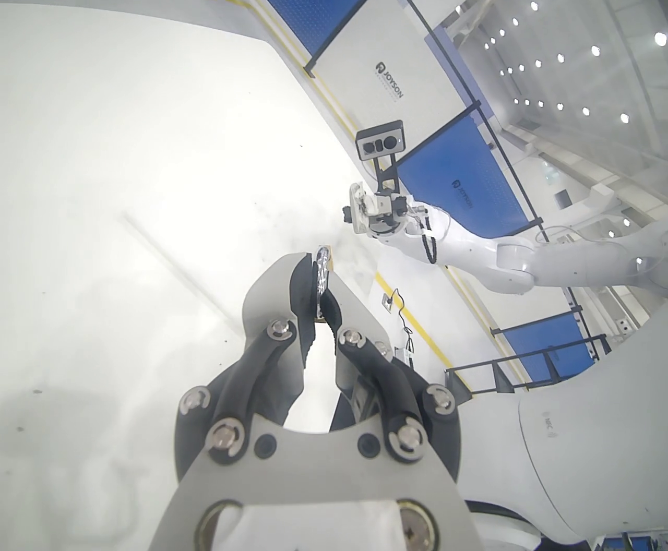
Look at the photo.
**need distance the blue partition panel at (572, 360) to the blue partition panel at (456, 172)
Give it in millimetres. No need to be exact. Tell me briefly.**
Roughly 2827 mm in a straight line.

